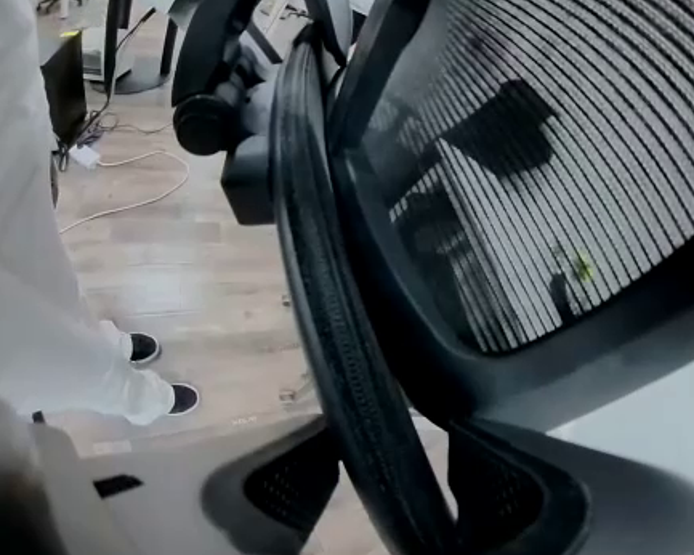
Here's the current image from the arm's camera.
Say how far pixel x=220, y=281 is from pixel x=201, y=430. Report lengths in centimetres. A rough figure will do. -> Close to 58 centimetres.
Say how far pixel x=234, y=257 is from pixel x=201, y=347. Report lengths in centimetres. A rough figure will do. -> Close to 42 centimetres.
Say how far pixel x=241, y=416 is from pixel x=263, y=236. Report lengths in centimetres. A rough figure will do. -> Close to 80 centimetres.
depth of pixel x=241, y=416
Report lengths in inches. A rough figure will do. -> It's roughly 32 inches from the lens.
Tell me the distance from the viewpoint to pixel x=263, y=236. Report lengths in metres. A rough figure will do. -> 1.20 metres.
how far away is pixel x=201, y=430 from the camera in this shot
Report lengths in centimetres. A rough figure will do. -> It's about 73 centimetres away.
